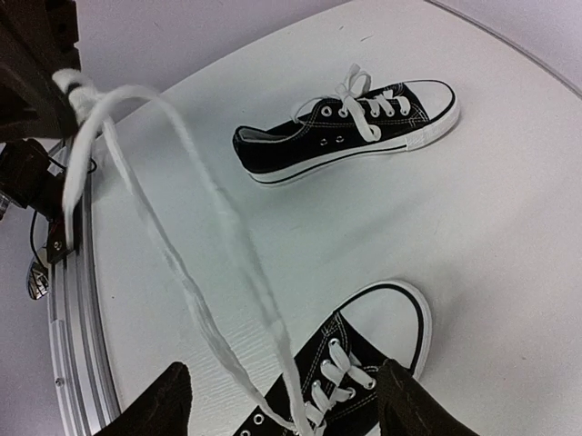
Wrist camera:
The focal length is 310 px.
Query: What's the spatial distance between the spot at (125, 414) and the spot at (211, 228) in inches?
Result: 11
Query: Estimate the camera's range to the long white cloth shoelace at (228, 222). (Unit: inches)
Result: 13
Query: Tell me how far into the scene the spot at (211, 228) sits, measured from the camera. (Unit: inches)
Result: 13
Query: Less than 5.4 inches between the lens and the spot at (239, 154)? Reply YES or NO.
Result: NO.
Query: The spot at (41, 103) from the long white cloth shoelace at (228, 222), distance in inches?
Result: 10
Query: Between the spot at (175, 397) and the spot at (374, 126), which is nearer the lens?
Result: spot at (175, 397)
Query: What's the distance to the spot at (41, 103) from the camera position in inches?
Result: 3
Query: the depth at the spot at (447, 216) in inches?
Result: 11
